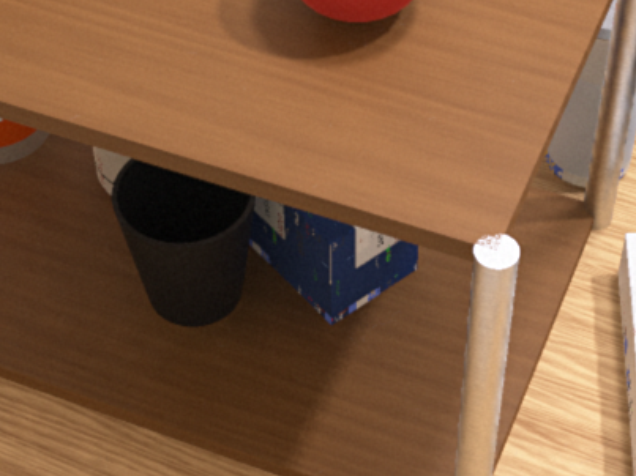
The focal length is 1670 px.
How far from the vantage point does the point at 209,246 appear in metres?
0.893

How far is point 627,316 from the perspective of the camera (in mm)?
953

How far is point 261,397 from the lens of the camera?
0.932m

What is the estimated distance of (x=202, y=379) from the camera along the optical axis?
94.0cm

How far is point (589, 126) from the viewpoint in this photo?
3.265 feet

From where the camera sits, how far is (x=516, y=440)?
92.6 cm

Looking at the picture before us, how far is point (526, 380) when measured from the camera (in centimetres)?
93.6

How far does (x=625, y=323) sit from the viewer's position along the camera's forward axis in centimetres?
95.9
